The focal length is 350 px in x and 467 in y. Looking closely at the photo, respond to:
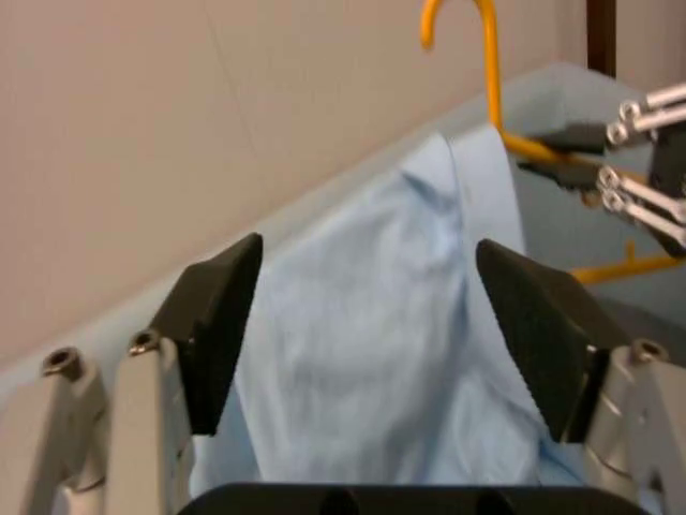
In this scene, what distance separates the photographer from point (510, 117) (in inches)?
26.62
